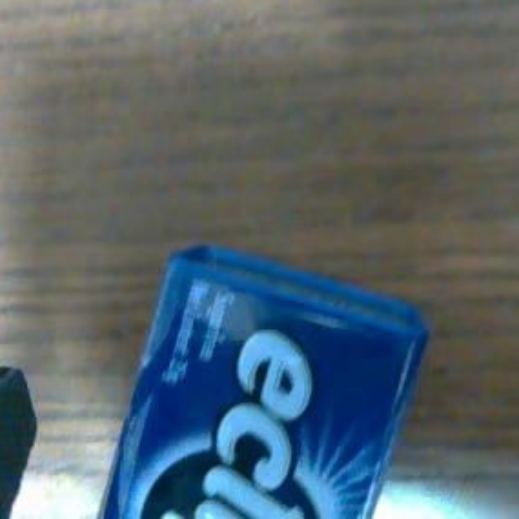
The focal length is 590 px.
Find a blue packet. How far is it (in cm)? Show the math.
Location: (281, 356)
Edges: (138, 376), (391, 447)
Span in the image = √((391 - 138)² + (447 - 376)²) = 263 px
Real span ≈ 3.8 cm
Distance from the camera = focal length · real span / span in the image = 590 · 3.8 / 263 = 8.5 cm
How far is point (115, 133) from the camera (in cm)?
11.0
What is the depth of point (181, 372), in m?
0.085
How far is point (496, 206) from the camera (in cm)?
10.3
